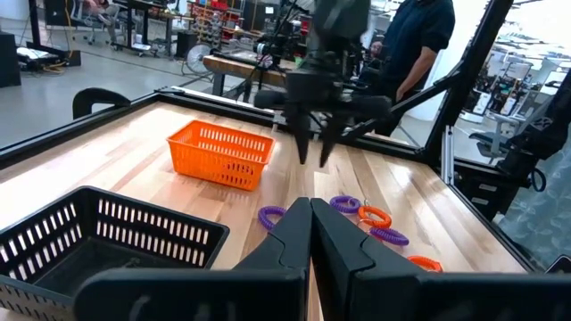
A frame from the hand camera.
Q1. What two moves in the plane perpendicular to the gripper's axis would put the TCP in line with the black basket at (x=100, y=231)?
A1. left 20.2 cm / down 11.0 cm

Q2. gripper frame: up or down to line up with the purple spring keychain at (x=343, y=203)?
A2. down

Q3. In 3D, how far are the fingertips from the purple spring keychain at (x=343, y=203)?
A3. 38.4 cm

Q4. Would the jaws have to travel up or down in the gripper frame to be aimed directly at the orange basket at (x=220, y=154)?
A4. down

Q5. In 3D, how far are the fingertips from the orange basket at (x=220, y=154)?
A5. 32.7 cm

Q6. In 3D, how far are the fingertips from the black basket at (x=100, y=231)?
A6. 27.7 cm

